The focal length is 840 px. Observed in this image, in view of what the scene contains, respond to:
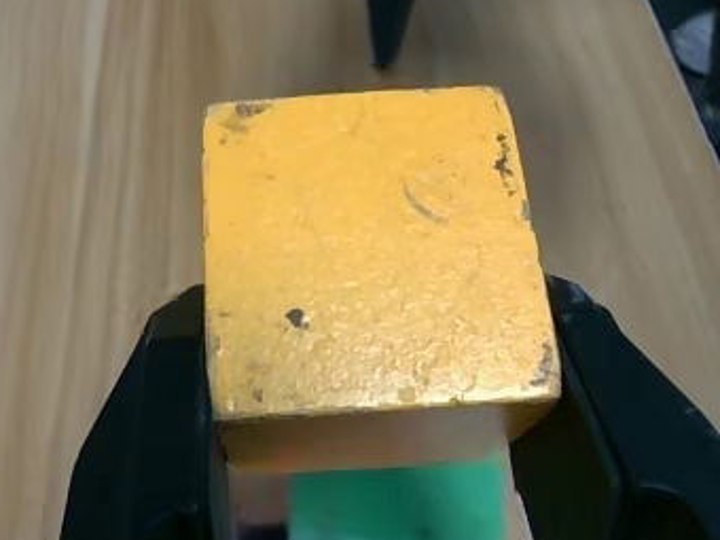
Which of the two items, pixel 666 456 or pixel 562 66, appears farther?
pixel 562 66

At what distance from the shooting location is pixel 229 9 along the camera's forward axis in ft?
1.157

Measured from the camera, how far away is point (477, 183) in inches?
3.99

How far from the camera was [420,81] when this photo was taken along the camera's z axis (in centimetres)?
33.2

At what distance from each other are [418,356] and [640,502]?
0.085 ft

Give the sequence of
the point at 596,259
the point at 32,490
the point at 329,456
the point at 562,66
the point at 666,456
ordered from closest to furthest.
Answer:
the point at 666,456 → the point at 329,456 → the point at 32,490 → the point at 596,259 → the point at 562,66

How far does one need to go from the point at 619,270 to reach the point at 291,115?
0.680ft

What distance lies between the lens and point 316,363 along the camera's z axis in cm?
9.3

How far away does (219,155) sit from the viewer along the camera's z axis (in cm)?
10.2

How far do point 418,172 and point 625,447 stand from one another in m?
0.038

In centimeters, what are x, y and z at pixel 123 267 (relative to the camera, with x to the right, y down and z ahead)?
(-8.1, -0.1, 28.1)

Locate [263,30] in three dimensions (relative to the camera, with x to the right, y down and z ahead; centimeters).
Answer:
(-4.0, -10.0, 34.6)

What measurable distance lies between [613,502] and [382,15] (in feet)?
0.529

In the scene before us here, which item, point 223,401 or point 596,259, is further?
point 596,259

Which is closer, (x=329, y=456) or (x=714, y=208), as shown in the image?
(x=329, y=456)

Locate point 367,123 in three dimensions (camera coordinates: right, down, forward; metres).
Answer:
(0.001, -0.018, 0.104)

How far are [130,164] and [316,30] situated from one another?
0.324 ft

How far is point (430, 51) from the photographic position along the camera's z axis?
341 mm

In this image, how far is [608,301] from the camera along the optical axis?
0.280m

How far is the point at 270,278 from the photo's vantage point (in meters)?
0.096

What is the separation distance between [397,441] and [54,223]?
0.220 meters

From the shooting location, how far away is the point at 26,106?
12.61 inches

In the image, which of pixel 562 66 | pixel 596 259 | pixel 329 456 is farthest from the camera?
pixel 562 66
